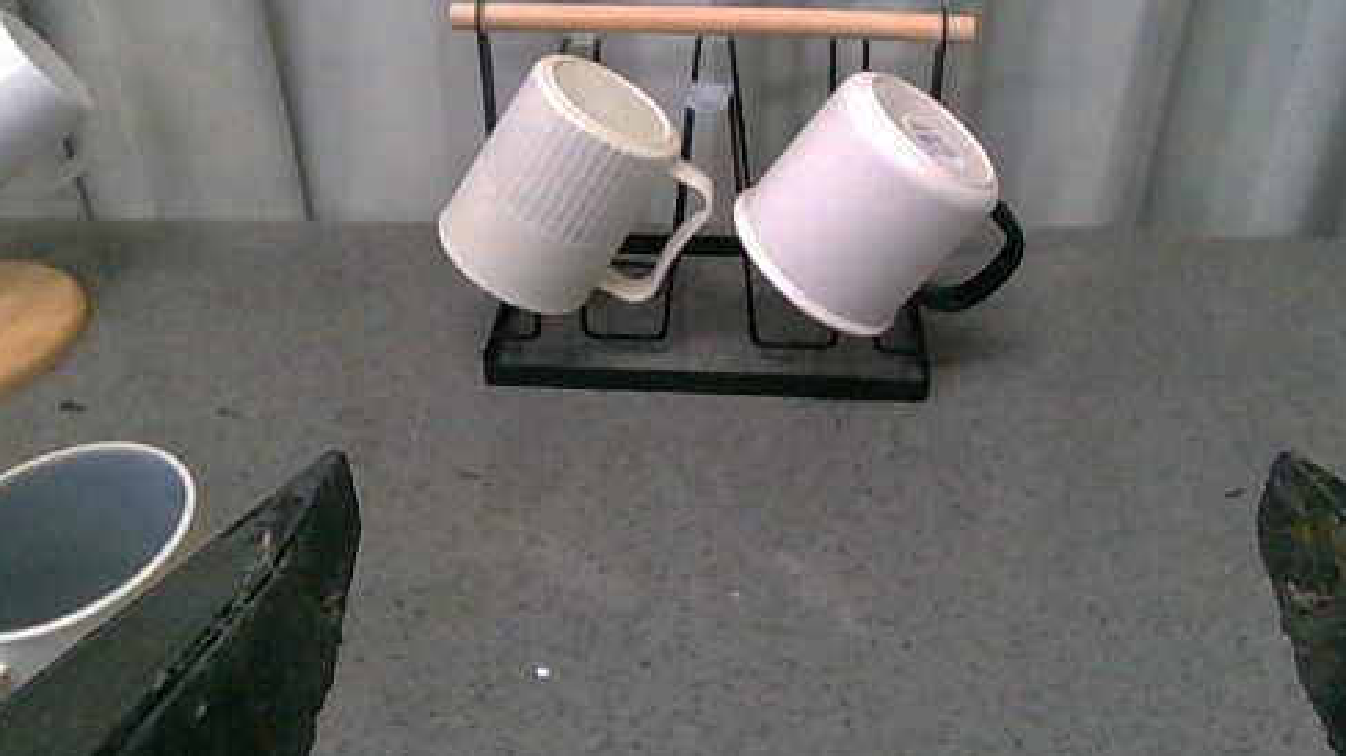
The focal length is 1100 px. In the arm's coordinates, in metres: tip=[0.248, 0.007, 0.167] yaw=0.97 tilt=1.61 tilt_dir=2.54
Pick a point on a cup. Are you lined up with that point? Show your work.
Cup: at (569, 166)
Spot straight below the gripper: below the picture
Offset right in the picture ≈ -0.068 m
Offset up in the picture ≈ 0.355 m
Picture right, in the arm's axes = (cos(yaw), sin(yaw)) = (cos(0.97), sin(0.97)) = (0.565, 0.825)
Picture up, in the arm's axes = (-sin(yaw), cos(yaw)) = (-0.825, 0.565)
Move = offset right × picture right + offset up × picture up = -0.068 × (0.565, 0.825) + 0.355 × (-0.825, 0.565) = (-0.331, 0.144) m
Target = tip + move = (0.248, 0.007) + (-0.331, 0.144) = (-0.083, 0.151) m
Distance to move = √((-0.331)² + 0.144²) = 0.361 m
Lined up (within 0.02 m)? 0.361 ≥ 0.02, so no
